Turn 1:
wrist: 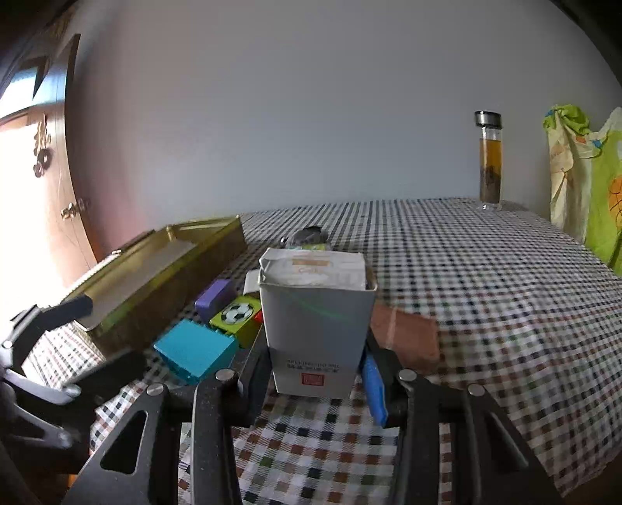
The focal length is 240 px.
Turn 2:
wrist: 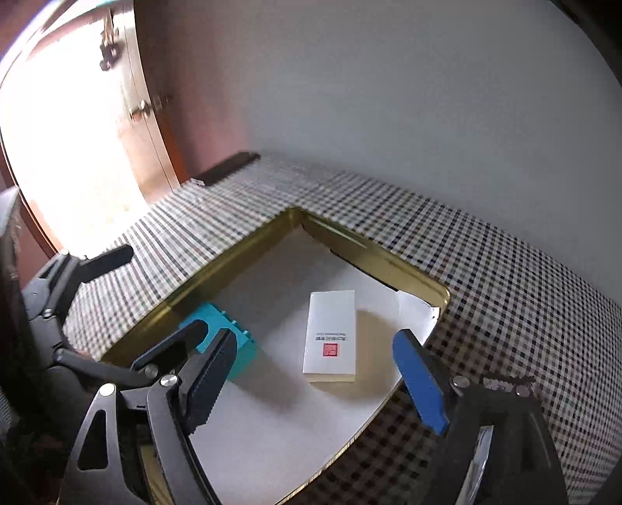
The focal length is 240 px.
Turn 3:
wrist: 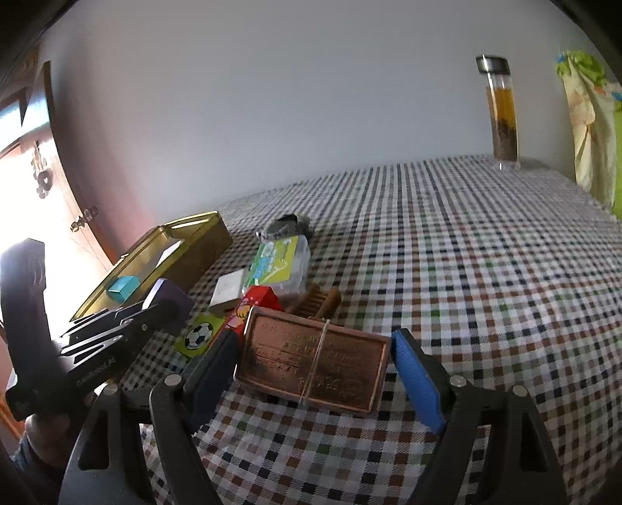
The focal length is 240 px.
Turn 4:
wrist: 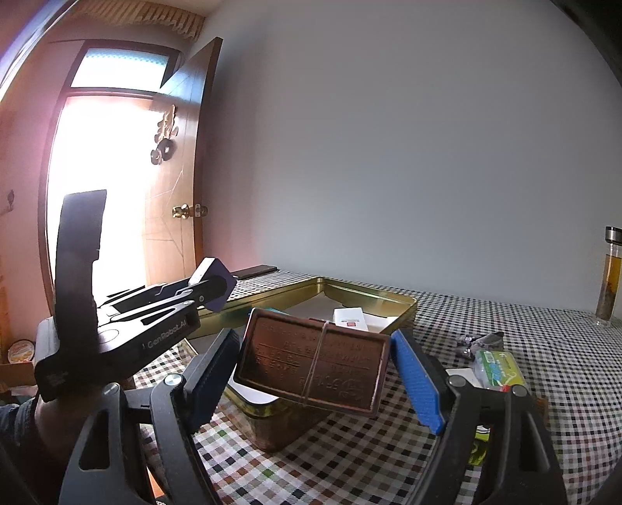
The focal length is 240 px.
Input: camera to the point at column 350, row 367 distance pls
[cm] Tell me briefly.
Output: About 10.2 cm from the camera.
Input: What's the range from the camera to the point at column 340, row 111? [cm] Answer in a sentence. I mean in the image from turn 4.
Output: The camera is 58.3 cm from the point at column 340, row 111.
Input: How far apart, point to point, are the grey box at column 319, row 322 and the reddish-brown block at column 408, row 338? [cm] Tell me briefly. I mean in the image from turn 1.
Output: Best guess: 8.3 cm.
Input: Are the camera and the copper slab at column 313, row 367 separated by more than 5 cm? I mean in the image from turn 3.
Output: yes
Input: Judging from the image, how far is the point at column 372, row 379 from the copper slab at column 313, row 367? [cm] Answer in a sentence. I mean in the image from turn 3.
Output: They're about 2.8 cm apart.
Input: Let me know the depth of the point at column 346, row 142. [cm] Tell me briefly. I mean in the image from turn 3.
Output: 44.3 cm.
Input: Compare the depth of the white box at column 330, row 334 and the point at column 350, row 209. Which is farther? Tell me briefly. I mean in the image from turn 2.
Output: the point at column 350, row 209
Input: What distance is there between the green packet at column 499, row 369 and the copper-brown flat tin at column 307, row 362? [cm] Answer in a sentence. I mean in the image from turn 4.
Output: The distance is about 21.3 cm.
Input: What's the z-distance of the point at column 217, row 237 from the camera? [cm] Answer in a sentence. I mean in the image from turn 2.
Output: It's 33.2 cm away.
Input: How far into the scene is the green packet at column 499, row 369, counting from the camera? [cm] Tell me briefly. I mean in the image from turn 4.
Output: Somewhere near 17.2 cm.
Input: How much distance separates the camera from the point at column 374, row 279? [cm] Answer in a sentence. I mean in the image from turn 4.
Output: The camera is 61.5 cm from the point at column 374, row 279.
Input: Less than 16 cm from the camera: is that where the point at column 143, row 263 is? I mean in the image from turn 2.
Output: no
